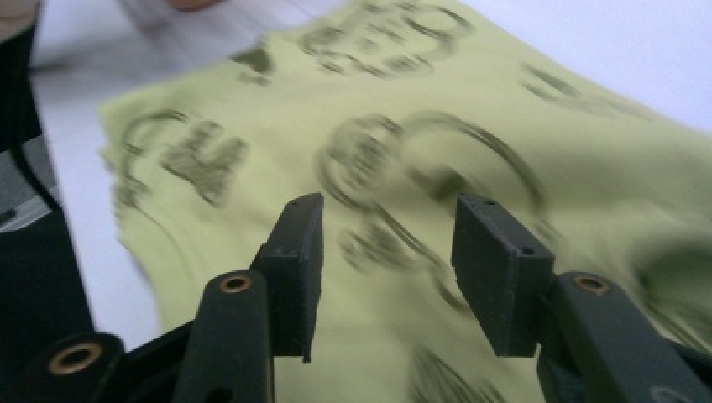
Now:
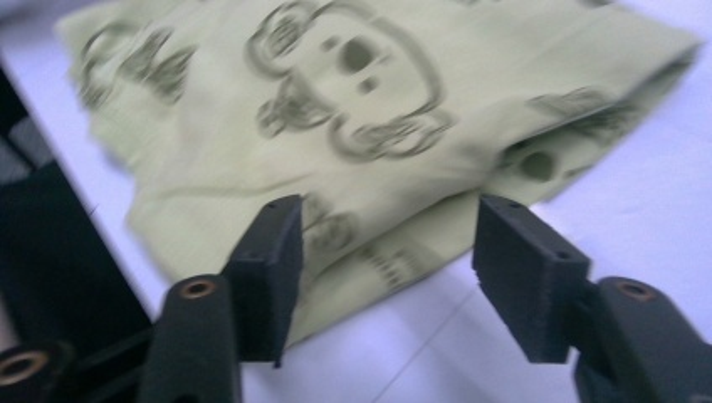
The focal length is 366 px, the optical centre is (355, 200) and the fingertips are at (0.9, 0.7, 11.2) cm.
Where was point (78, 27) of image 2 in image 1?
[118, 113]
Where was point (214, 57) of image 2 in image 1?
[275, 163]
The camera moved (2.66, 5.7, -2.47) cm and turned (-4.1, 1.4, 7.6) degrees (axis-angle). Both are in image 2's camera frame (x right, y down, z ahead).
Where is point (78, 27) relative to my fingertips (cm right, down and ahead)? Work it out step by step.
In image 1: (118, 113)
Lens distortion: small
Without the rotation = (118, 113) rotated by (4.1, -1.4, -7.6) degrees = (89, 117)
Parallax in y = 117 − 27 = 90 px
Pixels from centre = 117 − 200 = -83 px
Depth = (focal length × move down − pixels from centre × move ahead) / parallax = (366 × 5.7 − (-83) × (-2.47)) / 90 = (2086.2 − 205.01) / 90 = 1881.19 / 90 = 20.9 cm
Right of the camera ≈ -16.0 cm
Down from the camera ≈ -10.0 cm
Offset = (right, down, depth) − fingertips = (-16.0, -10.0, 20.9) − (0.9, 0.7, 11.2) = (-16.9, -10.7, 9.7) cm
If I closed now, would that point be between the fingertips? no
